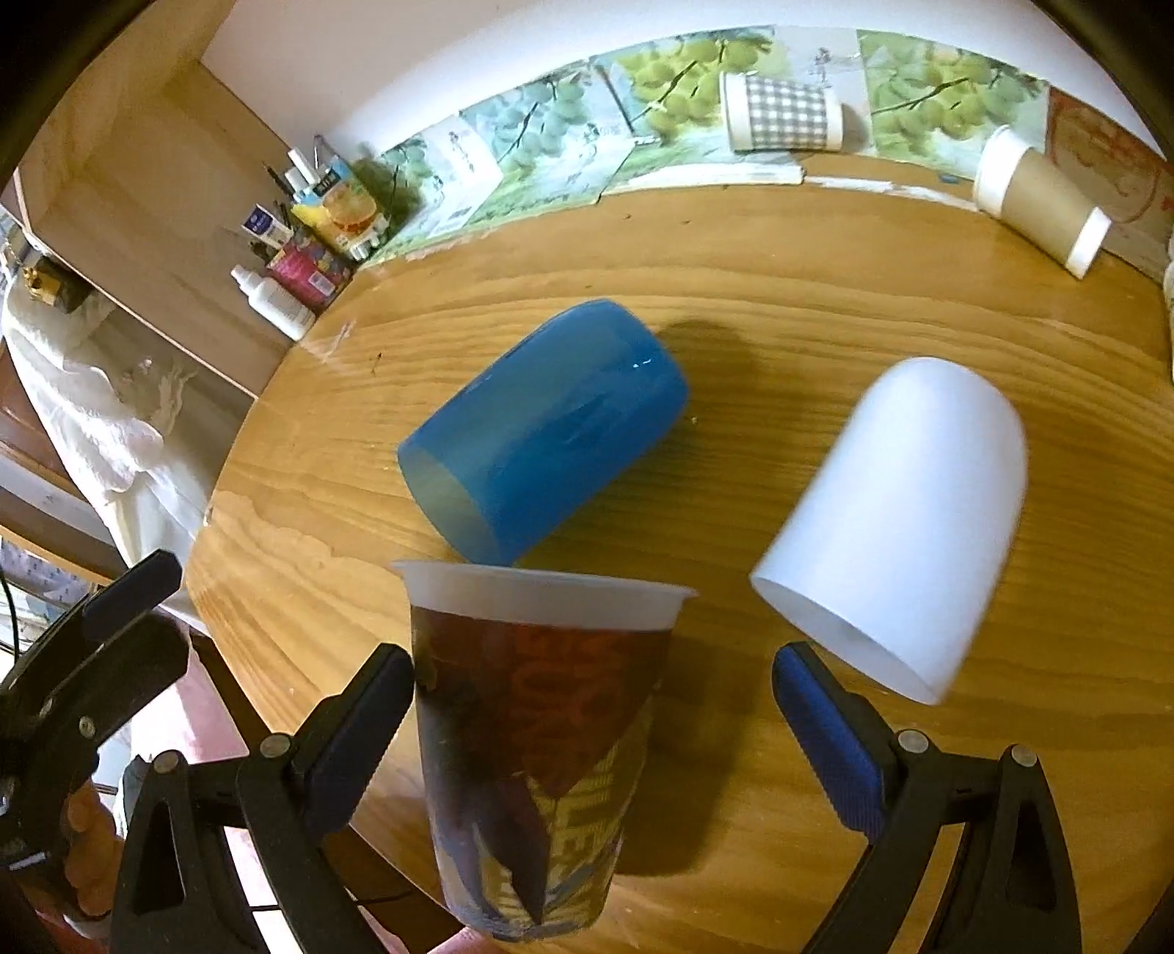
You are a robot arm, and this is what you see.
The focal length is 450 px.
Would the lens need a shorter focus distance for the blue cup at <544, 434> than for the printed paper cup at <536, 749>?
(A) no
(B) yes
A
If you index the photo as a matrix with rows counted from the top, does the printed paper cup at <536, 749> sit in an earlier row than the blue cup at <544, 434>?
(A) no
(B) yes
A
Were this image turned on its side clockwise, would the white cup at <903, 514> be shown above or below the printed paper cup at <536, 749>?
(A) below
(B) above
A
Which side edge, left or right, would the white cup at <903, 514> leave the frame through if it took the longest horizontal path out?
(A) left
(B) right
A
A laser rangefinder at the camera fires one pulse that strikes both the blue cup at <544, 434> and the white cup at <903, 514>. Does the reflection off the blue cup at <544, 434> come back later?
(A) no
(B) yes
B
